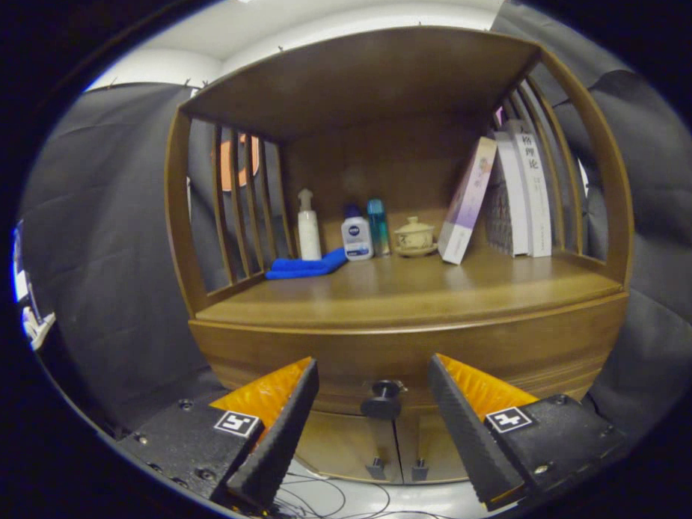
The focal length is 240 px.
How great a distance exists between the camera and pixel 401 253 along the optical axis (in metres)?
0.467

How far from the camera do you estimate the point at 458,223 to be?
13.14 inches

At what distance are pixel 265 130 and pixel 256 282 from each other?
1.243 feet

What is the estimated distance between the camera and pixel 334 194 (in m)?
0.547

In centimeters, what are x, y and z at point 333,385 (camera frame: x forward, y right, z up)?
(22.0, -1.7, -15.0)

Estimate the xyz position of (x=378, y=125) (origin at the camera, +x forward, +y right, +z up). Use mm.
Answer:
(479, 66, 363)

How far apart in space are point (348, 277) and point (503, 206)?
296 millimetres

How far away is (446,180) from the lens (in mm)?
468

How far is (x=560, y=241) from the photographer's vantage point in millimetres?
253

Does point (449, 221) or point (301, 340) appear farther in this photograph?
point (449, 221)

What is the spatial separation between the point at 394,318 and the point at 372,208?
0.344m

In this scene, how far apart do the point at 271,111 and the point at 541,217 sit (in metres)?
0.518

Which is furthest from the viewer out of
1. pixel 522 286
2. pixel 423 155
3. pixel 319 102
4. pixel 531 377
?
pixel 423 155

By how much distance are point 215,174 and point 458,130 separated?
51.2 centimetres

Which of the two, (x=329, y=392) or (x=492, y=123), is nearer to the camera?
(x=329, y=392)

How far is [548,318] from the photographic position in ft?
0.477

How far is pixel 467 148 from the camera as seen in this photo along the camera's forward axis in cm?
43.4

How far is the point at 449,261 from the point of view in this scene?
0.358 meters

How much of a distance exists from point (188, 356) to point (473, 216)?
1.325m

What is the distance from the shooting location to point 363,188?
1.725 ft

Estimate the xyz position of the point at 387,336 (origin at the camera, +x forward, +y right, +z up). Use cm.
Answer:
(19.1, 3.3, -7.4)

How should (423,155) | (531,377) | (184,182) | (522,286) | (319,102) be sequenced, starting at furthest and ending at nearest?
(423,155), (319,102), (184,182), (522,286), (531,377)

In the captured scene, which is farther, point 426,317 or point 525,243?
point 525,243
